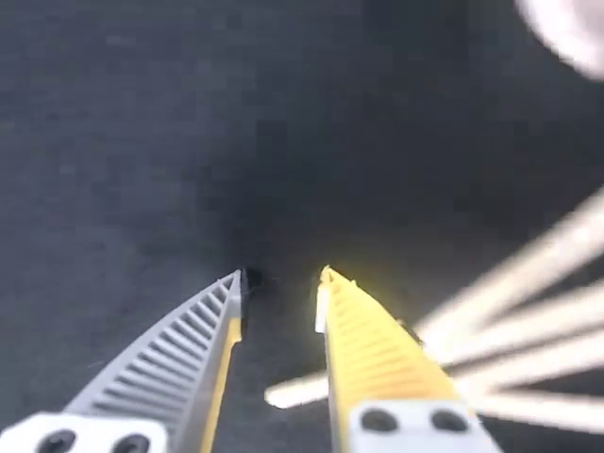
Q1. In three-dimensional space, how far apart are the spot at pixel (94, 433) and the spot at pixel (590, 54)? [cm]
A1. Roughly 13.4 centimeters

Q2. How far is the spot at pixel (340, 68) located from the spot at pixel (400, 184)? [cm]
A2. Roughly 3.4 centimeters

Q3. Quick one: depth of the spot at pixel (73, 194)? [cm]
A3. Roughly 11.2 centimeters

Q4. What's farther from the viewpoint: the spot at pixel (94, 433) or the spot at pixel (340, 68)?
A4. The spot at pixel (340, 68)

